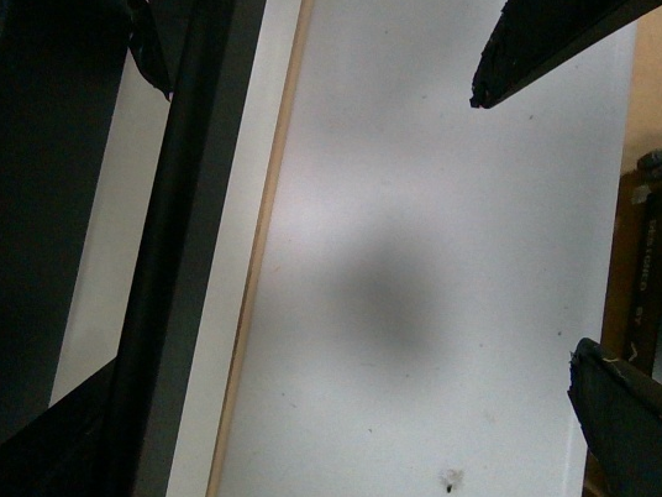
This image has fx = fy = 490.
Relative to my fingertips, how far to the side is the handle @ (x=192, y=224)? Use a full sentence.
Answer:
For the fingers to line up with the handle @ (x=192, y=224), the hand should shift 2.7 cm left.
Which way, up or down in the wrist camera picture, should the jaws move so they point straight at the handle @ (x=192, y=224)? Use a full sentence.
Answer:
In the gripper's camera frame, the direction toward the handle @ (x=192, y=224) is up.
